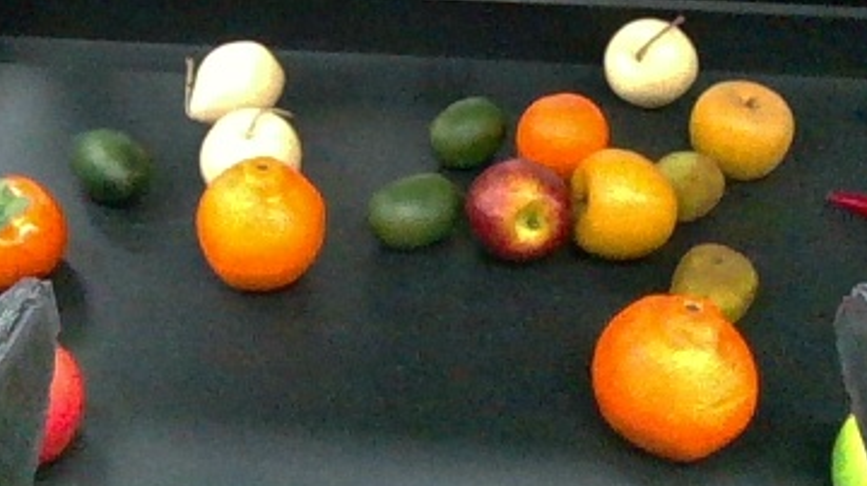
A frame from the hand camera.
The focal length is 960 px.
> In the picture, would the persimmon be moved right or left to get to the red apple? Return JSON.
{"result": "right"}
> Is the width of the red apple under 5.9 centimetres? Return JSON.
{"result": false}
